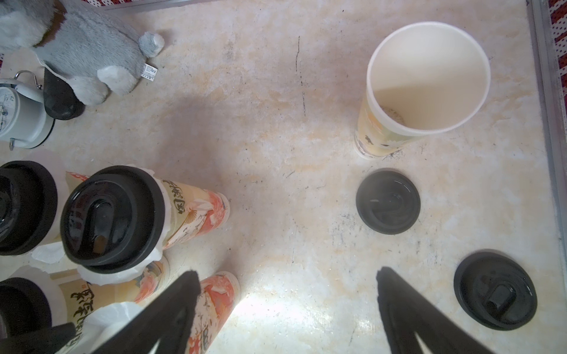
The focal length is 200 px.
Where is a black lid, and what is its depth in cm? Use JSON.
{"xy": [113, 215], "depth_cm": 16.8}
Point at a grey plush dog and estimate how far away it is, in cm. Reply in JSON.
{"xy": [93, 50], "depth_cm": 34.1}
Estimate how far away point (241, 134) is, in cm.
36.5
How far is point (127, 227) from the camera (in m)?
0.17
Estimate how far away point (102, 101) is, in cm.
42.0
